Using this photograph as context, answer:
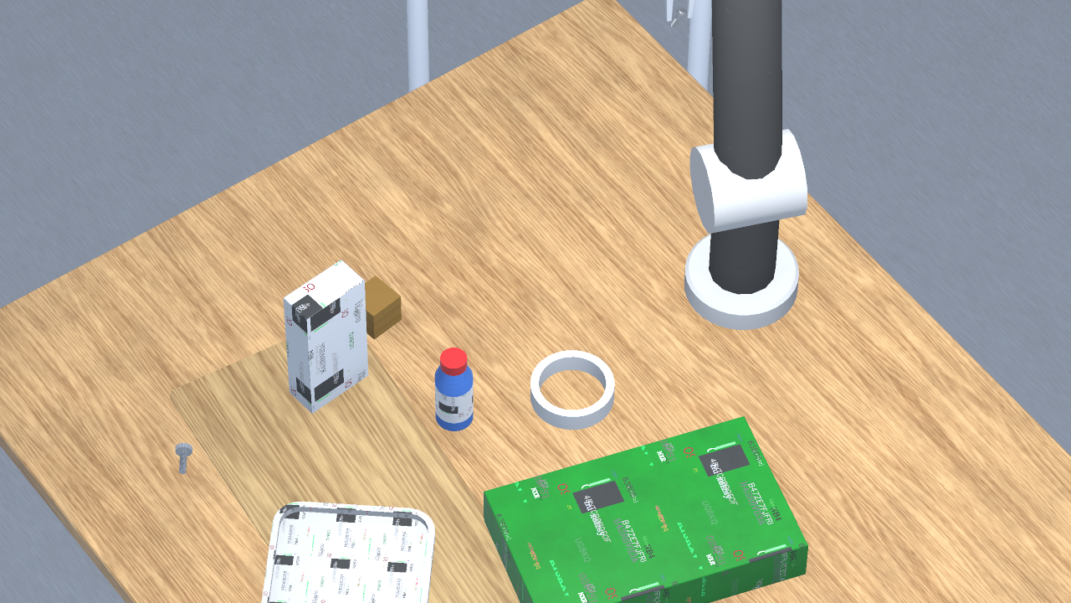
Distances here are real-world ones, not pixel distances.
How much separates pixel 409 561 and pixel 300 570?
0.119 metres

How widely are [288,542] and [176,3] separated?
5.147 feet

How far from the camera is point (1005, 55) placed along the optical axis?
19.400ft

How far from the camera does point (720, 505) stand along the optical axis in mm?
4549

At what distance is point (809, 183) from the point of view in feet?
18.898

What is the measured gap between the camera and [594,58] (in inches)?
198.43

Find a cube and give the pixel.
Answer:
(381,307)

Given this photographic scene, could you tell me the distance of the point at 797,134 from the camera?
5817 millimetres

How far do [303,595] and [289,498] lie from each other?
135 millimetres

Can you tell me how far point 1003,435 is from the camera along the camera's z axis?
184.42 inches

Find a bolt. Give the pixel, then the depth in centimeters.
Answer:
(183,453), 464.4 centimeters

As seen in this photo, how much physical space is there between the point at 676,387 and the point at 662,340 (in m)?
0.069

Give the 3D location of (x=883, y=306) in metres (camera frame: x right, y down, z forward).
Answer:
(0.402, 0.005, 4.800)

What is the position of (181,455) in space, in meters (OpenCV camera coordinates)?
(-0.394, 0.171, 4.644)

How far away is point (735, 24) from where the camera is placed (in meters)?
4.482

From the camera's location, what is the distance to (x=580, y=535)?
452.3cm
